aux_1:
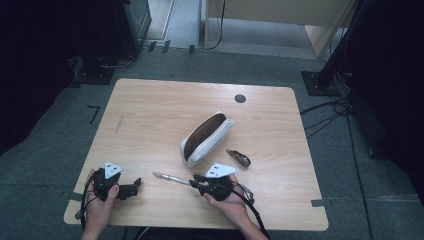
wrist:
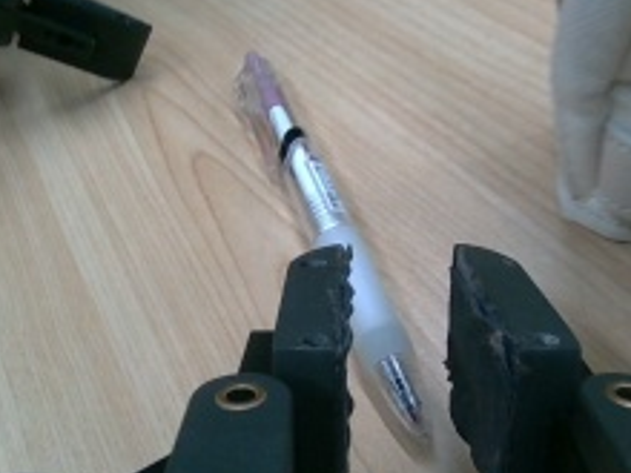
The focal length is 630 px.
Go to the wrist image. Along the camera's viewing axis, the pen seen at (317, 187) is 6.5 inches out.
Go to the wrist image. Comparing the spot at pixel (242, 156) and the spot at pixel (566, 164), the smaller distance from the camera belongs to the spot at pixel (566, 164).
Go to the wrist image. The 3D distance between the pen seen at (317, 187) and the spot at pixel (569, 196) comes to 2.5 inches.
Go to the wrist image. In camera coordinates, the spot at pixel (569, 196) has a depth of 5.6 inches.
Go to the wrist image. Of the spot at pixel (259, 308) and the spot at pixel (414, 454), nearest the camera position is the spot at pixel (414, 454).
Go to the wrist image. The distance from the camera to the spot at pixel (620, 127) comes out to 4.4 inches.
